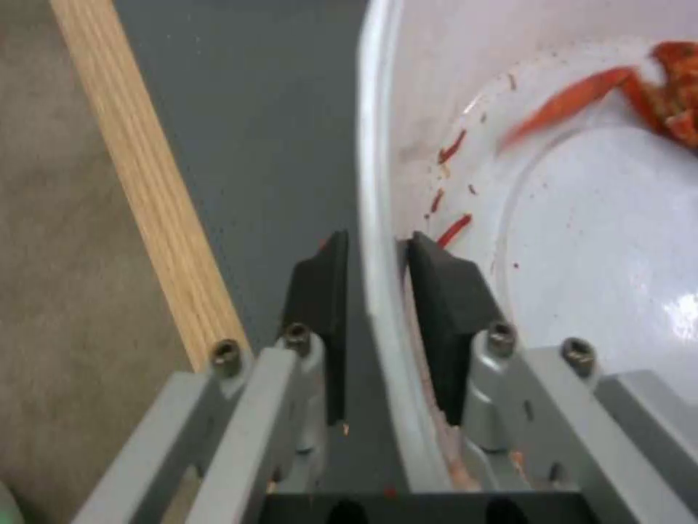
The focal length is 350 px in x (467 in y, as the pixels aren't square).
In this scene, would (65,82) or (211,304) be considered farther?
(65,82)

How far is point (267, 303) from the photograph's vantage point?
0.496 ft

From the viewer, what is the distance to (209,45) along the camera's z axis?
188 mm

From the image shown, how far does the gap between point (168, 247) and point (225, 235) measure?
0.078 feet

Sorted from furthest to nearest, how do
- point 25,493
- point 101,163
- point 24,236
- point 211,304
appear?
1. point 101,163
2. point 24,236
3. point 25,493
4. point 211,304

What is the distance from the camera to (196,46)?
186mm

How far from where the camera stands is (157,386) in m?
0.858

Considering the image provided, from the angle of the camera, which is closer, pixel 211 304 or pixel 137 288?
pixel 211 304

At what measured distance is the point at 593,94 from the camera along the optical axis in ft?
0.540

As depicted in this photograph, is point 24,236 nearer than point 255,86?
No

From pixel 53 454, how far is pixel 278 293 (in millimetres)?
926

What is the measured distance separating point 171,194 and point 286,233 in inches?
2.05

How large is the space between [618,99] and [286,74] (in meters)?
0.165

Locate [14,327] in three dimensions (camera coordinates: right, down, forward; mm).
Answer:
(-795, 120, 827)

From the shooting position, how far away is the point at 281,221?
0.541 feet

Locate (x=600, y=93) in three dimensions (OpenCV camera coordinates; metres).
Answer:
(0.118, -0.059, 0.164)

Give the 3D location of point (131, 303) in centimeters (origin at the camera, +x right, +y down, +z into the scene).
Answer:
(-56.8, 8.3, 90.9)

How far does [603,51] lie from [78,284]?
109.9 cm

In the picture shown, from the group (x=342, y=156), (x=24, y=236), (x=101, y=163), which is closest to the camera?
(x=342, y=156)

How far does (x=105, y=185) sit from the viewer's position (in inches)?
39.31

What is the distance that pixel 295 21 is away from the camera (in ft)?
0.683

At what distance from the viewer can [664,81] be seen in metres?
0.166

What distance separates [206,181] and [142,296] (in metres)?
0.904
